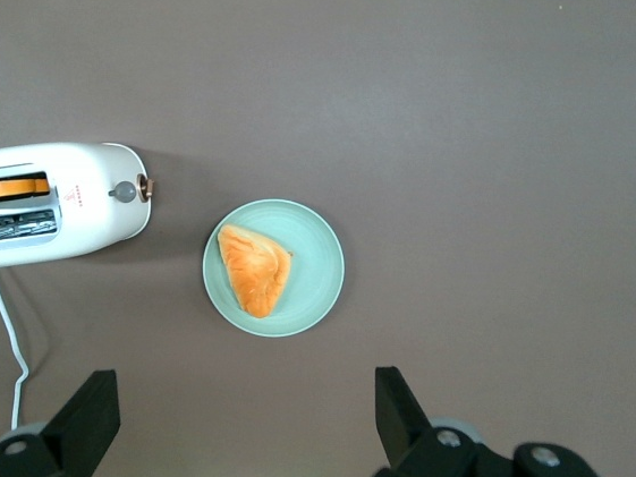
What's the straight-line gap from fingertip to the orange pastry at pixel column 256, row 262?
about 433 millimetres
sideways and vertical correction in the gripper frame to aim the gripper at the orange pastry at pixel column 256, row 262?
left: 21 millimetres / down: 65 millimetres
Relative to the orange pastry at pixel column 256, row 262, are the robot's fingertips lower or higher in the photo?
lower
